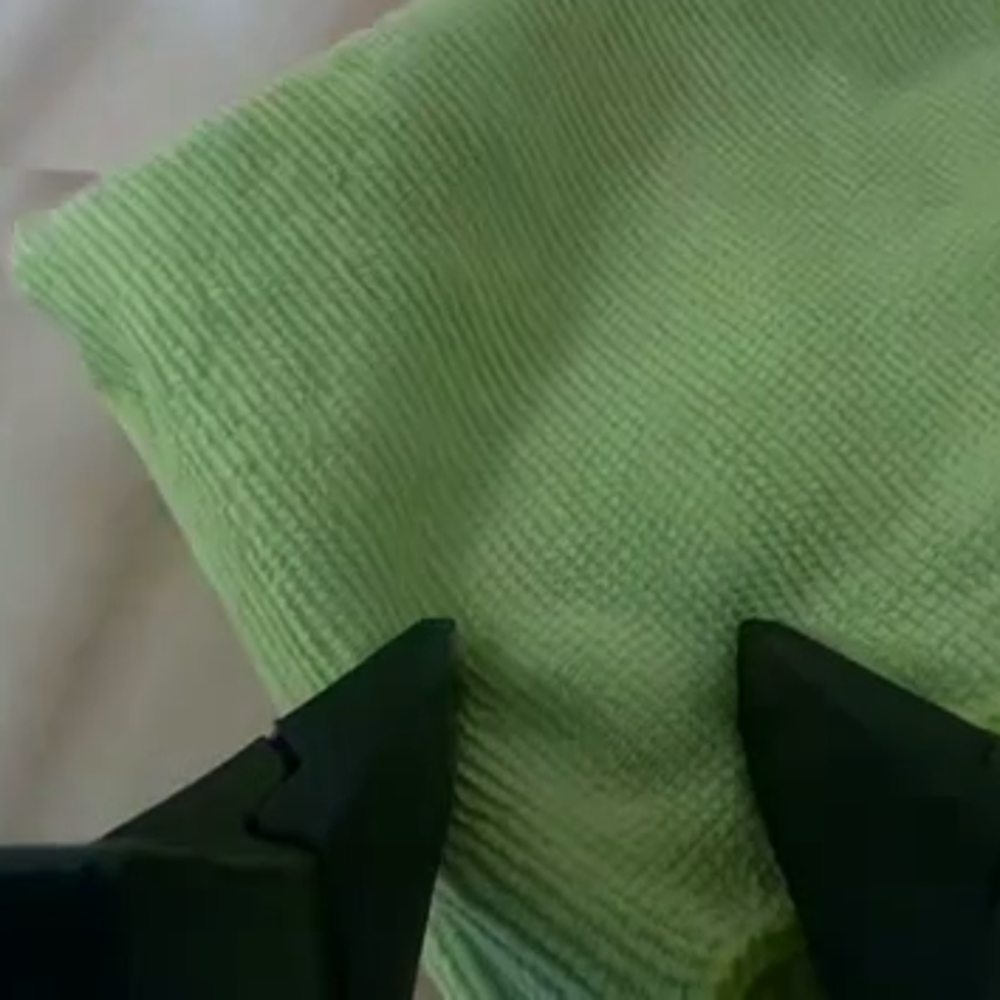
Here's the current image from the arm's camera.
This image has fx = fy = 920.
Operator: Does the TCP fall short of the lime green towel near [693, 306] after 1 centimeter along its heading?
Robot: yes
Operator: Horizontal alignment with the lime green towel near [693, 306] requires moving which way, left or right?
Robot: right
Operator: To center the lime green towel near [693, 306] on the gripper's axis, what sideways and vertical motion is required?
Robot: right by 14 mm, up by 38 mm
